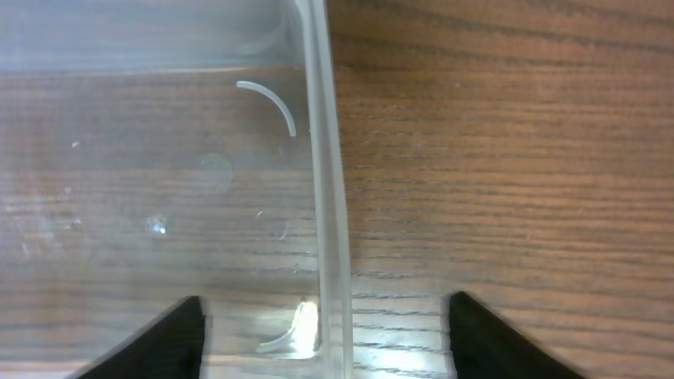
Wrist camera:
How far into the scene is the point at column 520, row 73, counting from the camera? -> 169 mm.
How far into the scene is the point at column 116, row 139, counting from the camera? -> 176 mm.
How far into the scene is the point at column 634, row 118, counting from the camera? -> 172 mm.
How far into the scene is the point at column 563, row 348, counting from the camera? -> 192 mm.
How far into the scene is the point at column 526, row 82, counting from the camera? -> 170 mm.
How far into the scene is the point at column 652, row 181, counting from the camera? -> 177 mm.
